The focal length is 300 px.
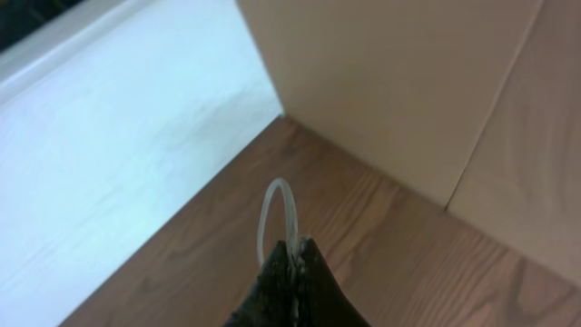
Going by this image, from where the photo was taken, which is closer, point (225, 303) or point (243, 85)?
point (225, 303)

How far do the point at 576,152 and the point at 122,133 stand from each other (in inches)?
22.31

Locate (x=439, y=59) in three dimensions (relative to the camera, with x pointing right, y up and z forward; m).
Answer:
(0.156, 0.105, 0.299)

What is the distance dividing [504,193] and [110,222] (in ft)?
2.045

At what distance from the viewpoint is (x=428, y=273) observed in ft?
1.515

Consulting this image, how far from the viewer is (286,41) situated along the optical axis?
47.7 cm

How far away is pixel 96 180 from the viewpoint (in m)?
0.473

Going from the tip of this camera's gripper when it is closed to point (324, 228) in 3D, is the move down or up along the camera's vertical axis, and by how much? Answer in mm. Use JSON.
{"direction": "down", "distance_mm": 87}

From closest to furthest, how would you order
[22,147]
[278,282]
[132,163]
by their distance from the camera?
[278,282]
[22,147]
[132,163]

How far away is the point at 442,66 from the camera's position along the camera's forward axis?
0.998 ft

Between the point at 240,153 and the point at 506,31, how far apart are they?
0.542 metres

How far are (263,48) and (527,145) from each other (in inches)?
16.91

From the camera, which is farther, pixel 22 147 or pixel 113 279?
pixel 113 279

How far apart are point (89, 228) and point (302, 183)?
394mm

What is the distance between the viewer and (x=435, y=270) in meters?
0.462

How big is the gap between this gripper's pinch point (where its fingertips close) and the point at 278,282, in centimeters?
2.9

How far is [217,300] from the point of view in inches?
20.35

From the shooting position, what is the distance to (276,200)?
1.960 feet

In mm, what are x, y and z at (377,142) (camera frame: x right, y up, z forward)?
(154, 34, 506)

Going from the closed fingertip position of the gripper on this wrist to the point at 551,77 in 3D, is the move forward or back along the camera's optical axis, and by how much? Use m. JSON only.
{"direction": "forward", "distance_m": 0.146}

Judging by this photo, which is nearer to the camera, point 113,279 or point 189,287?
point 189,287

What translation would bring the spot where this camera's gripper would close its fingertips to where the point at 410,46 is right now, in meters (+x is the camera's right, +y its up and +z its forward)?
(0.132, 0.158, 0.218)

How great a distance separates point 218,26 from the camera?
492 millimetres

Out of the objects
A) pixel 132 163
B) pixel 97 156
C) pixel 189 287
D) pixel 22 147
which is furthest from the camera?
pixel 189 287

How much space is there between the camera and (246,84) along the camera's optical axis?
60.0cm

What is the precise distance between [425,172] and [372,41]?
0.770 feet

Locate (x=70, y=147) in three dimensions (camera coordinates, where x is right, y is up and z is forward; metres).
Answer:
(-0.314, 0.021, 0.421)
